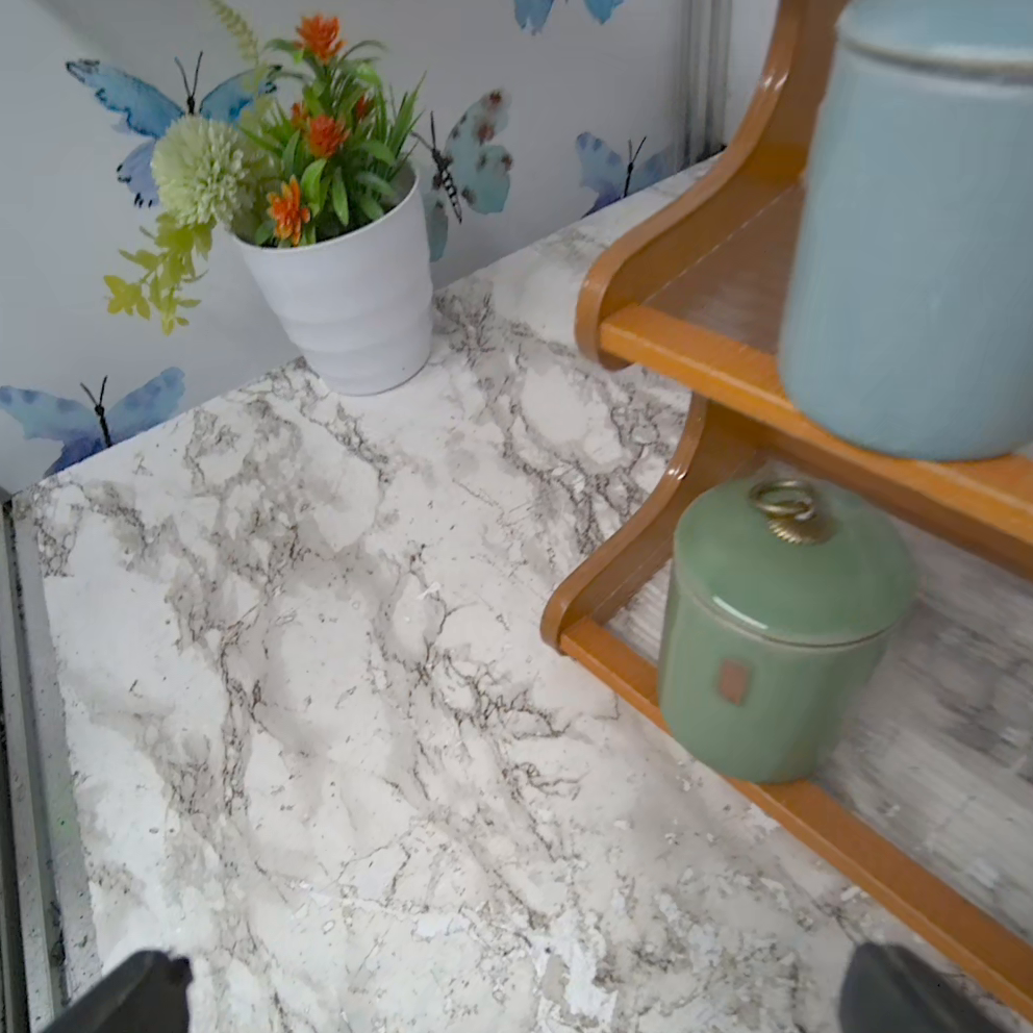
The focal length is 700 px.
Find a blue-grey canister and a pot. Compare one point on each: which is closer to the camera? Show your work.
Blue-grey canister: pixel (1025, 107), depth ~ 12.9 cm
Pot: pixel (344, 290), depth ~ 43.9 cm
Depths: 12.9 < 43.9
Closer to the camera: blue-grey canister
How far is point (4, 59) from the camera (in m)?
0.440
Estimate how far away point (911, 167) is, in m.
0.146
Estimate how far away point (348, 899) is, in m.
0.302
